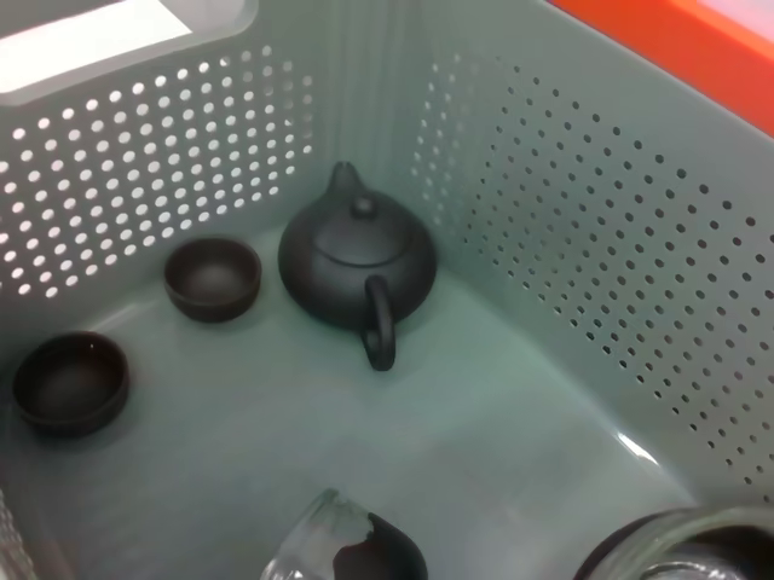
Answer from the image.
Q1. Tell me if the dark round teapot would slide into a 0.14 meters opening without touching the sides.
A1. yes

